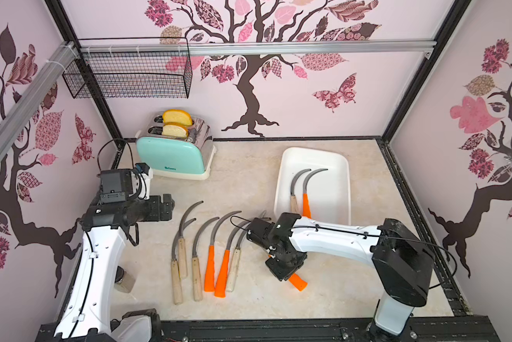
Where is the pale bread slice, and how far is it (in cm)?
(171, 131), 99.9 cm
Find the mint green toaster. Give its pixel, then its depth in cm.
(190, 157), 101.1 cm
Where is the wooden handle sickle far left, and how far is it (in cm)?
(176, 280), 84.5 cm
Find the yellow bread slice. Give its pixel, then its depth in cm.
(187, 121), 103.5 cm
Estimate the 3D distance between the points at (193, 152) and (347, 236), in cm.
61.6
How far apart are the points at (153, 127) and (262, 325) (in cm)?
74.0
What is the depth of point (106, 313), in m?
0.44
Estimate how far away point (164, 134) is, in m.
1.01
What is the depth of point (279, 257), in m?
0.70
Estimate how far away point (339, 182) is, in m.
1.09
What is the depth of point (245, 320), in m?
0.79
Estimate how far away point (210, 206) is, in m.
1.03
